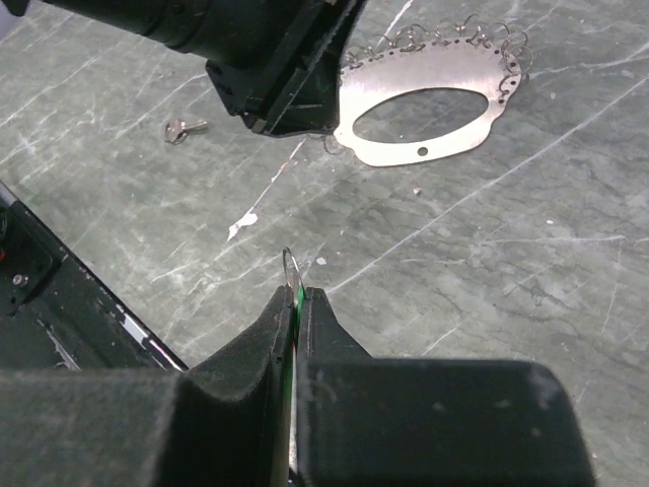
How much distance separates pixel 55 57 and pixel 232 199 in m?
0.357

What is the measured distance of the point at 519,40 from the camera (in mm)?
372

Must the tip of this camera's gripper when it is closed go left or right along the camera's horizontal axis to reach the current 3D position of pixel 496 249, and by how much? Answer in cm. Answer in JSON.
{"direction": "right", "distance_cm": 13.3}

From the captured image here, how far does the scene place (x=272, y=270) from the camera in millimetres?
366

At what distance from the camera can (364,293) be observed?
33.8cm

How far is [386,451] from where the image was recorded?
0.098 feet

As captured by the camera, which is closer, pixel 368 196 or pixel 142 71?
pixel 368 196

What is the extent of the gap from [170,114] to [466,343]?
1.195 ft

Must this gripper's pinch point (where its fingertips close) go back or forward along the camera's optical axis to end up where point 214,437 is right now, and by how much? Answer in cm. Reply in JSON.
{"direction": "back", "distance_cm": 10.6}

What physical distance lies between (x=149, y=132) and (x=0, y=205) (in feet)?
0.610

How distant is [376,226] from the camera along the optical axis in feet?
1.159

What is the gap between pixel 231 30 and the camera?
21.5 centimetres

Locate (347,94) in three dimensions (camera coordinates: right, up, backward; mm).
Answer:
(21, 136, -403)

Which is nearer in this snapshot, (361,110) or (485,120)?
(485,120)

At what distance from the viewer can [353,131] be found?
388 mm

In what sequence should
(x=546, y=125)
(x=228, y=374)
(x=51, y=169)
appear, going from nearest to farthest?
(x=228, y=374), (x=546, y=125), (x=51, y=169)

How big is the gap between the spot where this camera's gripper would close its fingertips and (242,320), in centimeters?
22.3

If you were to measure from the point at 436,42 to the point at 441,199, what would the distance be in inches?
6.08

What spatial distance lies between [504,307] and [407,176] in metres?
0.127

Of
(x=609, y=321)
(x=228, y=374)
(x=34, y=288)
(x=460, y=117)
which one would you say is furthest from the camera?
(x=34, y=288)

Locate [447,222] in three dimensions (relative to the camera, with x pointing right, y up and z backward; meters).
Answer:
(0.094, 0.016, -0.338)

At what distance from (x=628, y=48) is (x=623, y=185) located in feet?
0.392

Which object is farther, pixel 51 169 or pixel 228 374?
pixel 51 169

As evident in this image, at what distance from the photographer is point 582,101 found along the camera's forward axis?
1.115ft

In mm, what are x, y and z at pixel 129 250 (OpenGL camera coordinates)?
(-186, -6, -415)

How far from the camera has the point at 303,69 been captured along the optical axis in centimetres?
24.5

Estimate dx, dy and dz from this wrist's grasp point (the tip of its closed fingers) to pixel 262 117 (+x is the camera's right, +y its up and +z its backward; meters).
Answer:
(-0.029, 0.091, -0.105)
